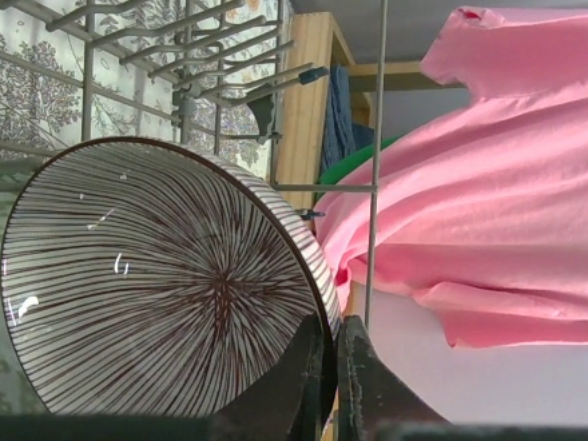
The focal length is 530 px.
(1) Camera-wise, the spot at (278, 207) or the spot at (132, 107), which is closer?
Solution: That would be the spot at (278, 207).
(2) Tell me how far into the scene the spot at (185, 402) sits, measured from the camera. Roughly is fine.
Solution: Somewhere near 7 in.
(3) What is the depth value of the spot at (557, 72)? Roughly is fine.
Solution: The camera is 19 in from the spot at (557, 72).
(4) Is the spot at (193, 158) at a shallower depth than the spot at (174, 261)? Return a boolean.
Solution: True
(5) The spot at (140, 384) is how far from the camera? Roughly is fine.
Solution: Depth: 7 in.
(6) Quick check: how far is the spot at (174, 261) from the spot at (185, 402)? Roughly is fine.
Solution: About 2 in.
